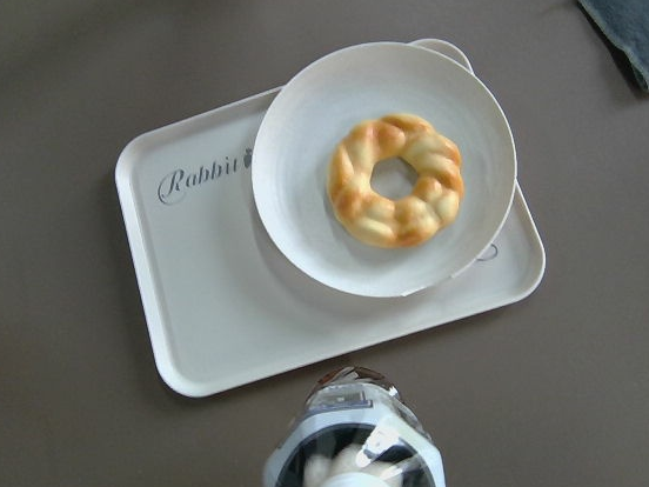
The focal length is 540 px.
Give me the range from the camera to the point at (603, 451). Answer in inches.
It's about 15.1 in away.

Give me the range from the camera to the point at (600, 406). Answer in inches.
It's about 15.3 in away.

Give me the range from the camera to the point at (470, 266). Answer in inches.
It's about 16.4 in away.

Give me the range from the camera to the point at (401, 373). Answer in inches.
It's about 16.1 in away.

Give me the range from the camera to the point at (479, 340). Answer in inches.
It's about 16.0 in away.

Give me the range from the camera to the point at (248, 332). Answer in inches.
It's about 16.7 in away.

Could you estimate how far the point at (242, 20) is from the camera, in inches?
Roughly 19.0 in from the viewpoint.

